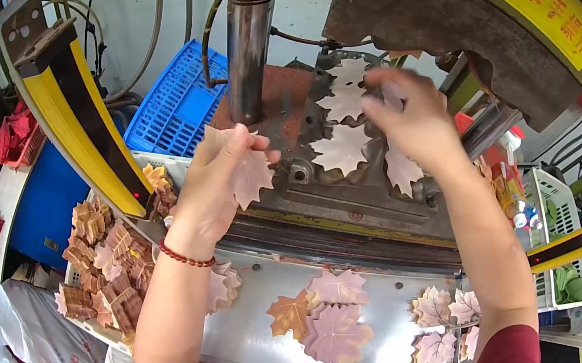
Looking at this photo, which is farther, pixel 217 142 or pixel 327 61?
pixel 327 61

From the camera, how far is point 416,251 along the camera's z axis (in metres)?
0.370

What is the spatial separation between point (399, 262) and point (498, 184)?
0.339m

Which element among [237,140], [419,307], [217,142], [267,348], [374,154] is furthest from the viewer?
[419,307]

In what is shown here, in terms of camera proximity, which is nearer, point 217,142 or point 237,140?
point 237,140

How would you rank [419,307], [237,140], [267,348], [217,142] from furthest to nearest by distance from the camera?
[419,307] → [267,348] → [217,142] → [237,140]

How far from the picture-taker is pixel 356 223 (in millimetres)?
334

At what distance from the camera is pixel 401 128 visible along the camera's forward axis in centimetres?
22.0

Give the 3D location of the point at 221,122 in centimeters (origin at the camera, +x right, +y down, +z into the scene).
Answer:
(-11.3, -9.4, 38.8)

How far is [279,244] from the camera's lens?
14.39 inches

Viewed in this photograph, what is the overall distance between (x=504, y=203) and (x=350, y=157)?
415 millimetres

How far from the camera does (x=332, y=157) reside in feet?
0.987

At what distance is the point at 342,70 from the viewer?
0.407 meters

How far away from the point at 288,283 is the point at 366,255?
0.133 metres

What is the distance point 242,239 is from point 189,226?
152 millimetres

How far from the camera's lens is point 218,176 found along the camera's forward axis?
227 mm

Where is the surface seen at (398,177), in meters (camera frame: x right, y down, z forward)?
(0.134, -0.007, 0.300)

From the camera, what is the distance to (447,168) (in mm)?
193

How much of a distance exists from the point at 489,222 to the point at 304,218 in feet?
0.753

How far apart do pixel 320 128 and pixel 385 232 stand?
17.4 cm

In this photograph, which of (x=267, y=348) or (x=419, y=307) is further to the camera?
(x=419, y=307)

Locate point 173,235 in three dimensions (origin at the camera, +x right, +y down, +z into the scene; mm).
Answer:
(-114, 49, 222)

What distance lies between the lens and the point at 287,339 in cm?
33.7
